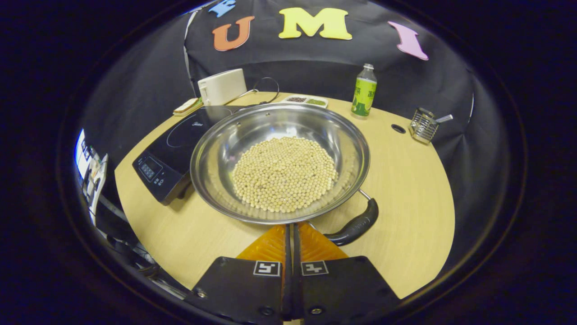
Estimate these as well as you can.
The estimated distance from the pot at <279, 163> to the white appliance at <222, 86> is 47.7 centimeters.
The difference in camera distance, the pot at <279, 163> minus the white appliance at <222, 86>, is -20.6 centimeters.
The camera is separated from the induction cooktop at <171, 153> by 23.0 centimeters.
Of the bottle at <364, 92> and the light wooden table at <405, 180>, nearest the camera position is the light wooden table.
